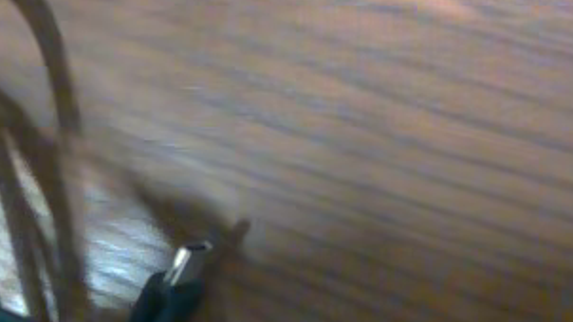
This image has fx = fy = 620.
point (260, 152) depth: 0.11 m.
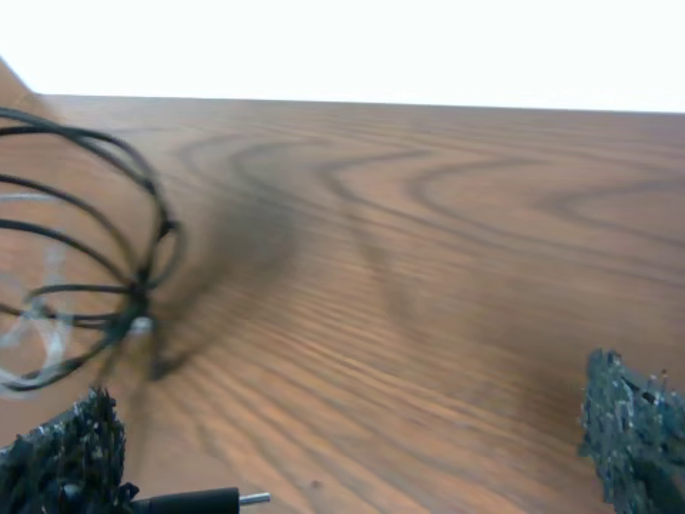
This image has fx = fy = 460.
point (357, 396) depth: 0.28 m.
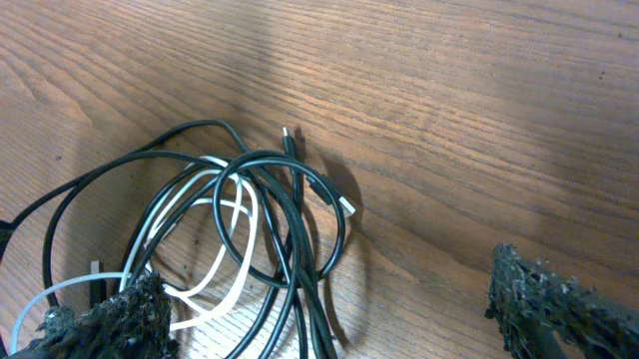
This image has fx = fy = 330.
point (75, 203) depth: 0.25 m.
